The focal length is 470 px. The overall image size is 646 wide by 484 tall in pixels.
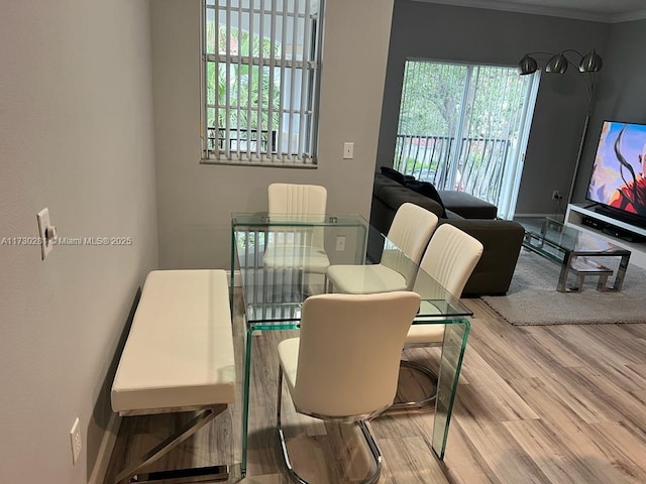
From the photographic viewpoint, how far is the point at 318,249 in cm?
273

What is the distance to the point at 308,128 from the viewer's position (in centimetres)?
338

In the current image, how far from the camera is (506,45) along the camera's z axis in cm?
569

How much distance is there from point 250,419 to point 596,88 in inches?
240

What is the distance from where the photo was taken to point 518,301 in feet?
12.1

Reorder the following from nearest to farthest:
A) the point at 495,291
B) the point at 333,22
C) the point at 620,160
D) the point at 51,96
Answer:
the point at 51,96, the point at 333,22, the point at 495,291, the point at 620,160

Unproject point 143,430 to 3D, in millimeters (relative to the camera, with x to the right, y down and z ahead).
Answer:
(-793, 834, 2088)

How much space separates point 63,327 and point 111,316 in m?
0.64

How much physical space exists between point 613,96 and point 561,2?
4.50 ft

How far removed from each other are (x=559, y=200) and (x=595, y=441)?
492 cm

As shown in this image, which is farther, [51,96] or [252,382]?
[252,382]

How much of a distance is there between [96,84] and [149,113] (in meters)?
1.31

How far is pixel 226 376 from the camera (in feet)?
5.58

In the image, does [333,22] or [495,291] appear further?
[495,291]

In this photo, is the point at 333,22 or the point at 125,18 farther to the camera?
the point at 333,22

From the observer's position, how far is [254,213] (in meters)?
3.41

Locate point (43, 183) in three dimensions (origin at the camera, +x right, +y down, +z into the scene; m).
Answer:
(-0.69, -0.15, 1.16)

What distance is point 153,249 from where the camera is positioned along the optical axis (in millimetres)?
3119

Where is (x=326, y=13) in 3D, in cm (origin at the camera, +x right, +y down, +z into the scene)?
(2, -148, 306)

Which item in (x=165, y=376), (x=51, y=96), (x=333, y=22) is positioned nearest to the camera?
(x=51, y=96)

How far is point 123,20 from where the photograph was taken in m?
2.10

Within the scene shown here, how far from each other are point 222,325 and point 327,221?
119 centimetres

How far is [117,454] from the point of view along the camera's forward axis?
193cm
